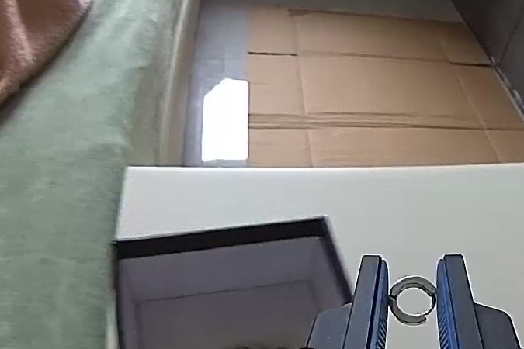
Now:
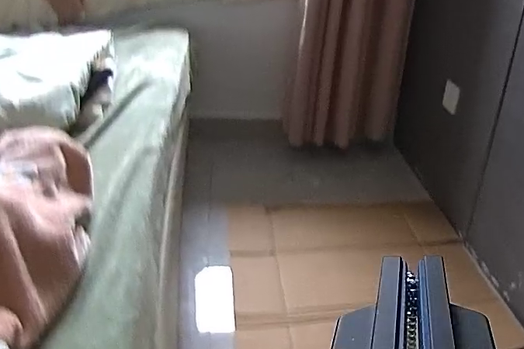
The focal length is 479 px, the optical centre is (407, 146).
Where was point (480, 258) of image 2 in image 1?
[512, 86]
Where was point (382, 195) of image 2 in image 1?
[413, 12]
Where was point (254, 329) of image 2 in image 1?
[269, 129]
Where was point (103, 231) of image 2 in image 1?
out of view
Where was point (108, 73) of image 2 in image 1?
out of view
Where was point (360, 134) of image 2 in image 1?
out of view
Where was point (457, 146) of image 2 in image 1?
out of view
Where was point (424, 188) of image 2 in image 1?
[457, 12]
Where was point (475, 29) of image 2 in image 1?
out of view
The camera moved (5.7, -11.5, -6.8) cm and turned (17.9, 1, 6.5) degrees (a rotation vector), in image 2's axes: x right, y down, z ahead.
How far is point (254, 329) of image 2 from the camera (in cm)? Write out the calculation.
Match in image 1: (269, 129)
Lens distortion: too large to triangulate
Depth ≈ 97.9 cm
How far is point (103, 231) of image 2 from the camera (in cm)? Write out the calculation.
Match in image 1: out of view, so can't triangulate
Depth ≈ 52.5 cm
